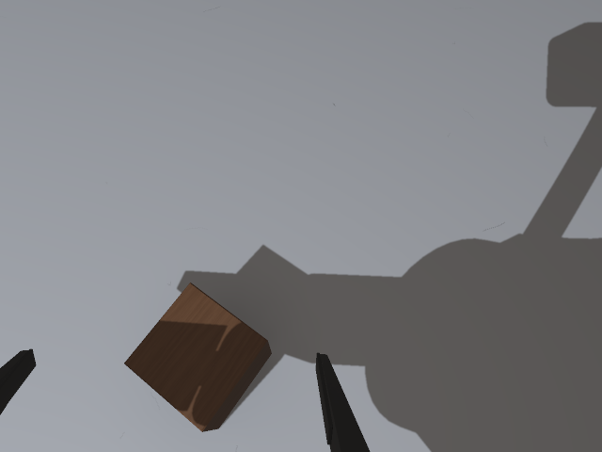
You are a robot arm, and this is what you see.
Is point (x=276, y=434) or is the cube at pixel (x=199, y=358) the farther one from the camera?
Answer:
Point (x=276, y=434)
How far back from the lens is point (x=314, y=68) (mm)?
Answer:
About 292 millimeters
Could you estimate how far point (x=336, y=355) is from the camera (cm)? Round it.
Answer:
About 22 centimeters
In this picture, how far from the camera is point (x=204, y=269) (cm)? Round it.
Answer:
About 23 centimeters
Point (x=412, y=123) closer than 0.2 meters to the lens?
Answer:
Nope
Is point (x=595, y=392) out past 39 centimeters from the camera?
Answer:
Nope
